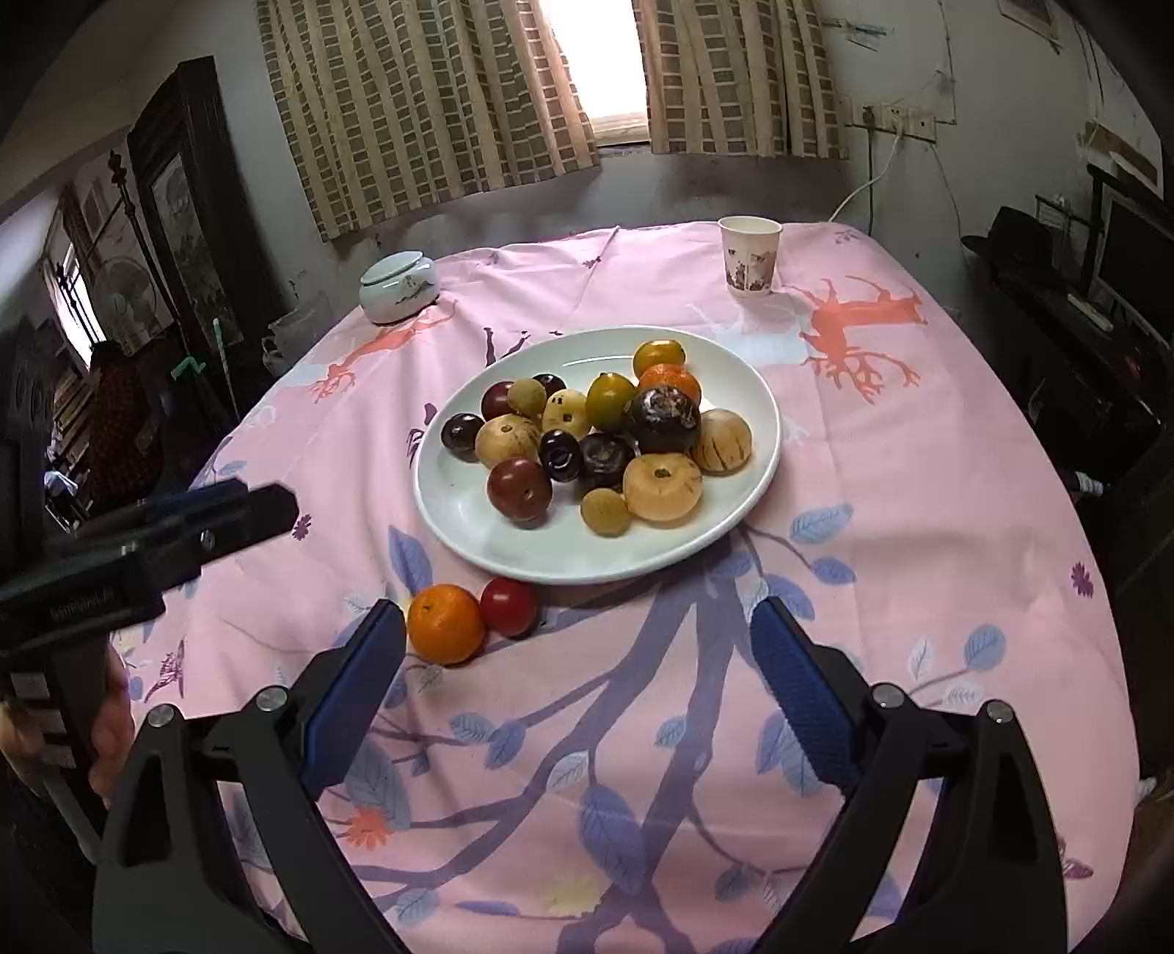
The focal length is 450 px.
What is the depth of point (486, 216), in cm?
113.2
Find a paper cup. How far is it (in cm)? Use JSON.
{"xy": [748, 255], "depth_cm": 41.7}
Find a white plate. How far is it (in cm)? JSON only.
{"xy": [456, 505], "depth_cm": 30.4}
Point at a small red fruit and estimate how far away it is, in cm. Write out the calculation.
Location: (509, 605)
Edges: (480, 608), (540, 608)
Size in the image = 540 - 480 = 60 px
True size ~ 3.2 cm
Depth = focal length * true size / size in the image = 450 * 3.2 / 60 = 24.0 cm
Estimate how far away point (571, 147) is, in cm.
90.5
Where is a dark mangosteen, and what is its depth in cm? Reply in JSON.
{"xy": [662, 418], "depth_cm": 25.7}
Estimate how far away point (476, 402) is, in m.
0.37
